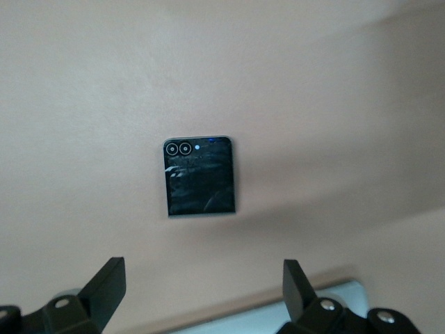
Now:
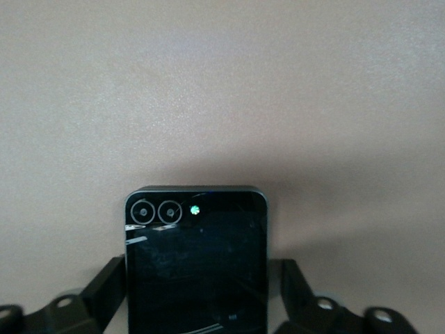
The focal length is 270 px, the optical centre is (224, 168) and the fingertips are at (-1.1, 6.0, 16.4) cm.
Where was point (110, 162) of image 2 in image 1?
[152, 127]
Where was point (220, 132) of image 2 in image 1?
[207, 109]
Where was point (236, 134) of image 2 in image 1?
[216, 109]
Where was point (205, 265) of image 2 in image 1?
[203, 174]
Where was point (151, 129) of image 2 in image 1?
[172, 109]
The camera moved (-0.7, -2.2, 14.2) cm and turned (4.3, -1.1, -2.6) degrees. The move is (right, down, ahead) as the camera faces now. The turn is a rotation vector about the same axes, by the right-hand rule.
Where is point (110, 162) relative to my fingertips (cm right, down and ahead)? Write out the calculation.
Match in image 1: (152, 127)
Lens distortion: small
With the camera's turn undone = (152, 127) rotated by (-4.3, 1.1, 2.6) degrees = (160, 145)
Shift in x = 160 − 110 = 50 px
Pixels from centre = 160 − 224 = -64 px
Depth = (focal length × move right − pixels from centre × move ahead) / shift = (270 × (-0.7) − (-64) × 14.2) / 50 = (-189 − (-908.8)) / 50 = 719.8 / 50 = 14.4 cm
Right of the camera = (x − centre x) × depth / focal length = (110 − 224) × 14.4 / 270 = -6.1 cm
Down from the camera = (y − centre y) × depth / focal length = (162 − 168) × 14.4 / 270 = -0.3 cm
Offset = (right, down, depth) − fingertips = (-6.1, -0.3, 14.4) − (-1.1, 6.0, 16.4) = (-5.0, -6.3, -2.0) cm
Between the fingers? no
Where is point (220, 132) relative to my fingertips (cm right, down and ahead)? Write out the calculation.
Match in image 1: (207, 109)
Lens distortion: small
With the camera's turn undone = (207, 109) rotated by (-4.3, 1.1, 2.6) degrees = (215, 129)
Shift in x = 215 − 220 = -5 px, too small to triangulate
Depth ≈ 14.4 cm
Right of the camera = (x − centre x) × depth / focal length = (220 − 224) × 14.4 / 270 = -0.2 cm
Down from the camera = (y − centre y) × depth / focal length = (132 − 168) × 14.4 / 270 = -1.9 cm
Offset = (right, down, depth) − fingertips = (-0.2, -1.9, 14.4) − (-1.1, 6.0, 16.4) = (0.9, -7.9, -2.0) cm
Between the fingers? no
